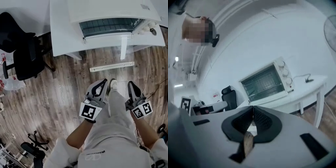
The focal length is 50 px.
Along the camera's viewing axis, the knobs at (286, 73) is 274 millimeters out.
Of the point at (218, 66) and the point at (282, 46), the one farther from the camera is the point at (218, 66).
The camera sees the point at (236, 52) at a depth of 1010 millimeters.
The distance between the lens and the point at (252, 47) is 855 millimeters.
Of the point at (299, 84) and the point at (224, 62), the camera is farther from the point at (224, 62).
